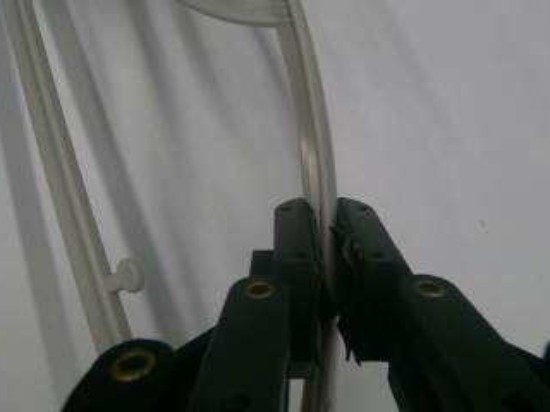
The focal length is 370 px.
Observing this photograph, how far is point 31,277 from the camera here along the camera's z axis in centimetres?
15.2

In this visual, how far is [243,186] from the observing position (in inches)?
7.35

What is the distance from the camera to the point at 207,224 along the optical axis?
0.579 ft

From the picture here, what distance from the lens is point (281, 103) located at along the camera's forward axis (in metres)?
0.208

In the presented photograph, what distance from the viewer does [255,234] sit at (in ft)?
0.593

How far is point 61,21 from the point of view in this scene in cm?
19.1

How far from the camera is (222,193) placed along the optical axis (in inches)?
7.20

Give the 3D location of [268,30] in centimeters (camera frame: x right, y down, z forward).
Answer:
(-0.3, -10.5, 22.3)

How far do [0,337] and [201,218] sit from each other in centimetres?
8.8

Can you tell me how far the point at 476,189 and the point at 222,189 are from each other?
155mm

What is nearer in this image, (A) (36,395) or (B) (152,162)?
(A) (36,395)

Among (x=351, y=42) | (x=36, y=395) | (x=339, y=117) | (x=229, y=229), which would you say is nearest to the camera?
(x=36, y=395)

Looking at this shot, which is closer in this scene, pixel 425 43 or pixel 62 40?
pixel 62 40

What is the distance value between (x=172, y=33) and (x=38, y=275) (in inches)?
5.46

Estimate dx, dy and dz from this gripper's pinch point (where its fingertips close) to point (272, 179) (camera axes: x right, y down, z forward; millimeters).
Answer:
(-14, -20, 80)

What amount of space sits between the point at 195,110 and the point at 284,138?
1.91 inches

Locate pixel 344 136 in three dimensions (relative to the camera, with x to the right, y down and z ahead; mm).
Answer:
(40, -40, 212)

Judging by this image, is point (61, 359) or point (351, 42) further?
point (351, 42)

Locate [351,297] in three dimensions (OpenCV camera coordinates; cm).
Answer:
(1.7, 2.0, 8.2)

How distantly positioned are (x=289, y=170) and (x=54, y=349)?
0.422ft

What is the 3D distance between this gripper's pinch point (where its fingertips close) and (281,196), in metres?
0.080

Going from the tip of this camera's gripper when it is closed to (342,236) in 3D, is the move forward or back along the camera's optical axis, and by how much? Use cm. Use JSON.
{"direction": "back", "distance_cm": 2.4}

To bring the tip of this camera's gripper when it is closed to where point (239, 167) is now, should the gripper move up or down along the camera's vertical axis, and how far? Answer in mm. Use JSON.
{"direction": "up", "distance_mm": 26}

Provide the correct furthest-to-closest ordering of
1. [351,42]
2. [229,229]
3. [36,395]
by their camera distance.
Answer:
[351,42]
[229,229]
[36,395]

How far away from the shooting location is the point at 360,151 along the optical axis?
21.1cm

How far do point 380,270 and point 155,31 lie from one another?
18.7 cm

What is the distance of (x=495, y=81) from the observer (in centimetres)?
26.1
